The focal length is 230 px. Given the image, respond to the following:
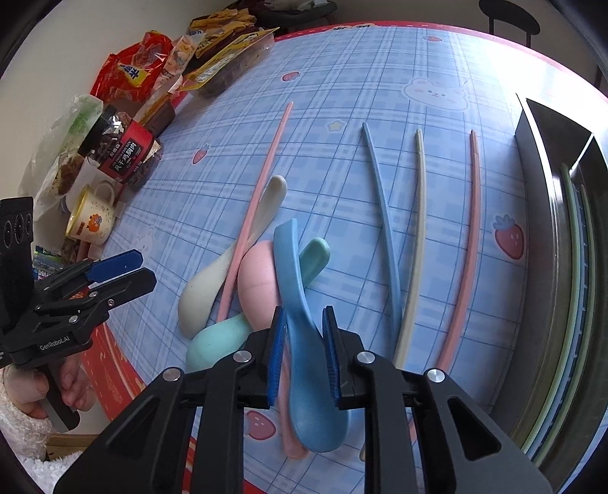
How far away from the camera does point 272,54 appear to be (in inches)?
12.25

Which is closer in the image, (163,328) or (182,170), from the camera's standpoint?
(163,328)

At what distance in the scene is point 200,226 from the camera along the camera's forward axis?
0.208 m

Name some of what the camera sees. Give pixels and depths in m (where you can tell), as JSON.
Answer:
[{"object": "tray", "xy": [551, 266]}, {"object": "blue spoon", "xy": [304, 342], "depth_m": 0.121}]

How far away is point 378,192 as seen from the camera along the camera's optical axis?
146 millimetres

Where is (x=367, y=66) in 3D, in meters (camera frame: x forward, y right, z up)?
(0.202, 0.076, 0.218)

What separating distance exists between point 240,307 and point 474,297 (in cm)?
15.4

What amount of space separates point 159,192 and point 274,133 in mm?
183

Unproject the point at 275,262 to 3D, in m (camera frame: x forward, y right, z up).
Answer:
(0.144, -0.017, -0.006)

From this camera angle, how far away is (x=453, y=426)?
41mm

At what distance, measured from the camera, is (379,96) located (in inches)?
7.04

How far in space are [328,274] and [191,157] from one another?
0.243 metres

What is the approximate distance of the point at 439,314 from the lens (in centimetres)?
11.2

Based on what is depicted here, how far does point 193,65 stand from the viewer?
20.46 inches

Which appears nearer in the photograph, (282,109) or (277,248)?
(277,248)

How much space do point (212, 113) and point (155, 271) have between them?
24.4 cm

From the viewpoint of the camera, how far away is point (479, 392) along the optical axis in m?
0.085

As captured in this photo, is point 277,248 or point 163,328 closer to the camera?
point 277,248
